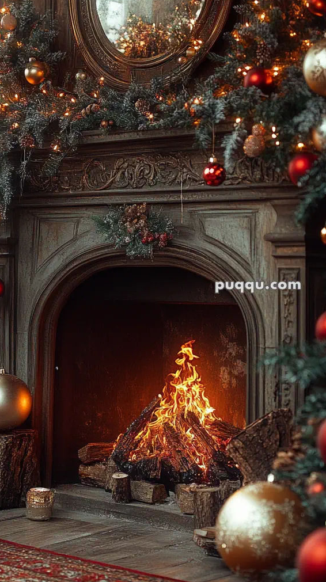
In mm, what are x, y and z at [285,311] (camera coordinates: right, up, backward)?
(539, -91, -4210)

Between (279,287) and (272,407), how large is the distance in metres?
0.53

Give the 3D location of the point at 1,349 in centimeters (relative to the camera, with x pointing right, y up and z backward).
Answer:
(-88, -32, -524)

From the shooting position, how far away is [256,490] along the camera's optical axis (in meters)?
3.39

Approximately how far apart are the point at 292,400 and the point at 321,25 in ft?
5.30

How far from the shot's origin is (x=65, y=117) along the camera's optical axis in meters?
4.70

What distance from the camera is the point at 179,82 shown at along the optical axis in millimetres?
4581

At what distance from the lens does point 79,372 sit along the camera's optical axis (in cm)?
531

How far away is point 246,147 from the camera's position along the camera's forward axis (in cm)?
404

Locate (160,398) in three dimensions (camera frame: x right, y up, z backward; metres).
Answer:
(-0.01, -0.56, -5.06)

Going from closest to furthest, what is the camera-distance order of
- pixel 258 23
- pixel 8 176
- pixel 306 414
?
pixel 306 414 < pixel 258 23 < pixel 8 176

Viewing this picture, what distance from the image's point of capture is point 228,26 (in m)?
4.47

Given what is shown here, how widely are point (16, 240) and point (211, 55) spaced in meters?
1.53

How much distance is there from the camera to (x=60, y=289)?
509 cm

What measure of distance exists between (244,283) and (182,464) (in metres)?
1.04

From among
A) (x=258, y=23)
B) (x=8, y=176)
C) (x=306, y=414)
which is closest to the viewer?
(x=306, y=414)

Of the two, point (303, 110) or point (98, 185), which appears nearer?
point (303, 110)

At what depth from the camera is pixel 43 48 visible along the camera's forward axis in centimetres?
499

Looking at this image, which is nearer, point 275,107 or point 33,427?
point 275,107

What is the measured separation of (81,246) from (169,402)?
37.2 inches

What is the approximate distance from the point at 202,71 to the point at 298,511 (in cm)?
221

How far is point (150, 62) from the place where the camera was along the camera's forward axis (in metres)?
4.71

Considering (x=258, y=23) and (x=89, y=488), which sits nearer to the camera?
(x=258, y=23)
